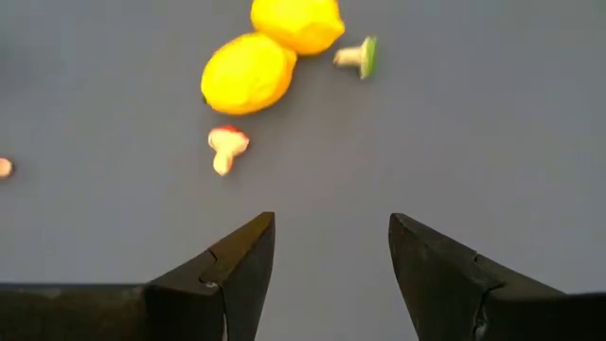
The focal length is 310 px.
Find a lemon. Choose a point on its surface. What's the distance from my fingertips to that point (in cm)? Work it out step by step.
Where the fingertips would meet: pixel (334, 227), depth ~ 11.0 cm
Lemon: pixel (247, 75), depth ~ 20.7 cm
Forward = object depth - fingertip depth = 20.7 - 11.0 = 9.7 cm
Right of the fingertips ~ -4.9 cm
Down from the fingertips ~ -8.6 cm
Straight-line distance = sqrt(forward**2 + right**2 + down**2) = sqrt(9.7**2 + (-4.9)**2 + (-8.6)**2) = 13.9 cm
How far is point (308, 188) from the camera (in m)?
0.241
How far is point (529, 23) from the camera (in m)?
0.258
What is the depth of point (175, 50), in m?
0.259
